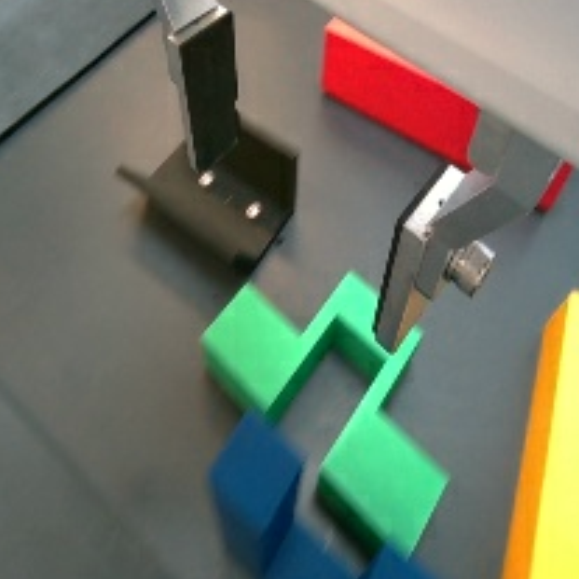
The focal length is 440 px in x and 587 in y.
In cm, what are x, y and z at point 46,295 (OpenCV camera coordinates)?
(-19.2, 0.3, 33.4)

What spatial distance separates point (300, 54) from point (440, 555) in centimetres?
39.5

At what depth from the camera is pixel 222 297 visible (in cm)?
34.0

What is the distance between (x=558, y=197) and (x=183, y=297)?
33.6 cm

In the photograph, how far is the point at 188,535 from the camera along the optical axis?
260mm

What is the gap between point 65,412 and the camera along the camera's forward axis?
0.292 m

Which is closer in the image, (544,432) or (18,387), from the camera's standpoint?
(544,432)

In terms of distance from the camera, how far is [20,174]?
39.3cm

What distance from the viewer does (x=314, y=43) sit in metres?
0.499

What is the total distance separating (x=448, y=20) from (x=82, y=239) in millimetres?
353

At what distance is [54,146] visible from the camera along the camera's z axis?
41.1cm

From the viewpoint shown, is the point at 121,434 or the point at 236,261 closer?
the point at 121,434

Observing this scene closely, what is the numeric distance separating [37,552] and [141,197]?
0.777 ft

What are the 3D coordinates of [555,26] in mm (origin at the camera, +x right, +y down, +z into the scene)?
(35, -26, 60)

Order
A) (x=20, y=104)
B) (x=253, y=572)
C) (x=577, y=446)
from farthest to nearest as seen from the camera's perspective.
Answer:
(x=20, y=104) → (x=577, y=446) → (x=253, y=572)

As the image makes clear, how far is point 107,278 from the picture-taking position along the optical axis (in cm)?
34.4

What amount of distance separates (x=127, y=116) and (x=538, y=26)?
0.433 metres

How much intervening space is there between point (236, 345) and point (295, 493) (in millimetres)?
105

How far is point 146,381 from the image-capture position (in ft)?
1.000

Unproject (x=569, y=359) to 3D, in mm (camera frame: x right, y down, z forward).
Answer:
(179, 34, 284)

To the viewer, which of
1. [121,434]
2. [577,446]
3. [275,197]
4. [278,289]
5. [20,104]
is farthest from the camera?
[20,104]

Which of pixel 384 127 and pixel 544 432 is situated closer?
pixel 544 432

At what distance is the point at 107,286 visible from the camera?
34.0cm
